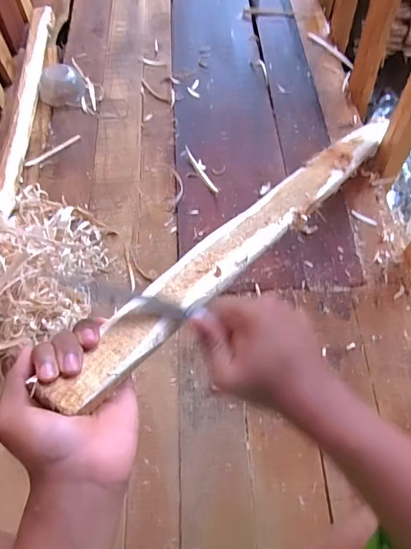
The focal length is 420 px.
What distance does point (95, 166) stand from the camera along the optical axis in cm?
75.8

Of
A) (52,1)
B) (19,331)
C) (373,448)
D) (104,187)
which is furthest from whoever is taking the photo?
(52,1)

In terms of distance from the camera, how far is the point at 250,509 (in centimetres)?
49.0

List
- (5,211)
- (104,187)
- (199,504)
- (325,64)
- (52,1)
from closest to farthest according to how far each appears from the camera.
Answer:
(199,504) → (5,211) → (104,187) → (325,64) → (52,1)

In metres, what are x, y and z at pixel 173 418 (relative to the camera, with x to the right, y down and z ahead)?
(-0.041, 0.187, 0.546)

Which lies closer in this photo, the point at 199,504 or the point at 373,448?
the point at 373,448

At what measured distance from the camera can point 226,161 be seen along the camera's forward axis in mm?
740

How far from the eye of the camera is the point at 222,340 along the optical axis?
344 millimetres

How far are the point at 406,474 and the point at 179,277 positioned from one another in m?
0.23

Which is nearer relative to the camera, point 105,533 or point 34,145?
point 105,533

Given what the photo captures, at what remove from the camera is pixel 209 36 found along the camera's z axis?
0.95 metres

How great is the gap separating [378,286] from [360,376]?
0.479ft

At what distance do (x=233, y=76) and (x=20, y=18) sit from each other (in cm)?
51.9

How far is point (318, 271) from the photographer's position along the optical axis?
63.8 centimetres

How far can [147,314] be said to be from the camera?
1.122ft

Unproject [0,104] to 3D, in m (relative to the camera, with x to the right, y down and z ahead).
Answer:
(-0.408, -0.337, 0.831)

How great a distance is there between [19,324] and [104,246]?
0.18 m

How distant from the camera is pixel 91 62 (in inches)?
35.13

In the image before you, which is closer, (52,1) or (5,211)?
(5,211)

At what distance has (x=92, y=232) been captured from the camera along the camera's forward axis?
67.1 cm

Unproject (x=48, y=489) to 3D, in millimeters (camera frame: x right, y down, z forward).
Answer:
(-98, 134, 261)

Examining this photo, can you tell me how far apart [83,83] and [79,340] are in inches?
28.32

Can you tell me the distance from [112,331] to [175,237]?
1.194 ft
